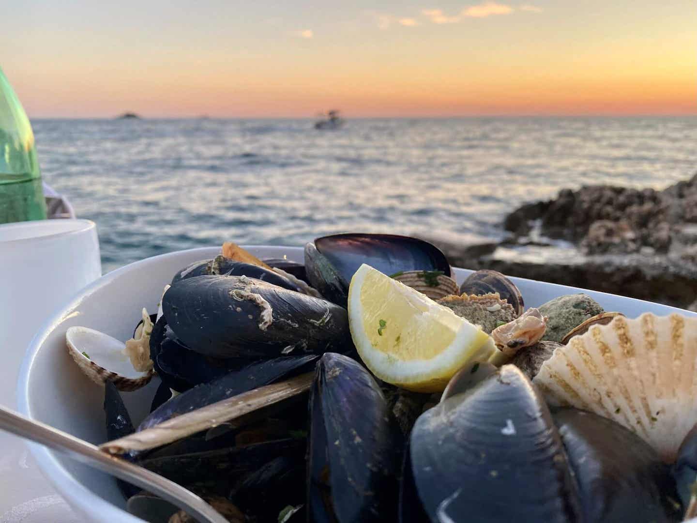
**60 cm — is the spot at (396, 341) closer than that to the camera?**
yes

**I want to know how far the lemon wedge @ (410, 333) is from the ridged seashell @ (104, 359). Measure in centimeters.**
approximately 11.7 cm

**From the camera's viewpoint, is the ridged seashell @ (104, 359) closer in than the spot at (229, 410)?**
no

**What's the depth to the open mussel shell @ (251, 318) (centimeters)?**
approximately 27.4 cm

